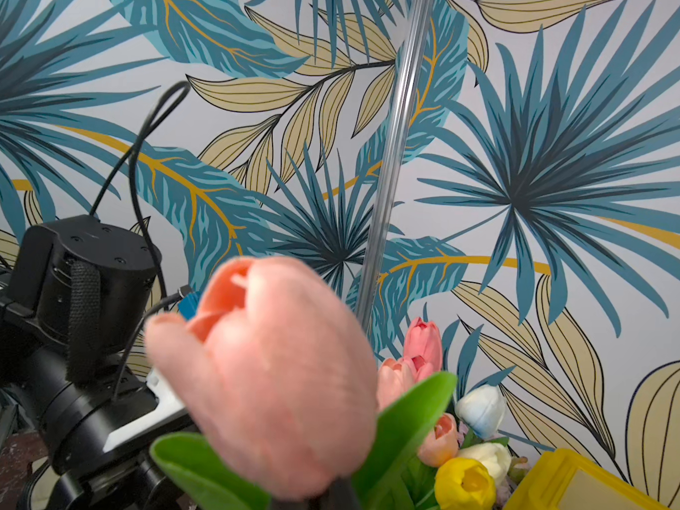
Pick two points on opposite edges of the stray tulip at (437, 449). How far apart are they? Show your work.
True span ≈ 3.3 cm
Endpoints: (427, 465), (455, 425)
Span in pixels = √((455 - 427)² + (465 - 425)²) = 49 px
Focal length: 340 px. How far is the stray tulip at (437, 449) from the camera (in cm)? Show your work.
Depth = focal length · true span / span in pixels = 340 · 3.3 / 49 = 22.9 cm
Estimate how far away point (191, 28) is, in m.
0.56
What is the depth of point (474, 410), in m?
0.29
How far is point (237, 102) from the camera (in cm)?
62.5
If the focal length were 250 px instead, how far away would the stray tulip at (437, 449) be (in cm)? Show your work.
Depth = focal length · true span / span in pixels = 250 · 3.3 / 49 = 16.8 cm
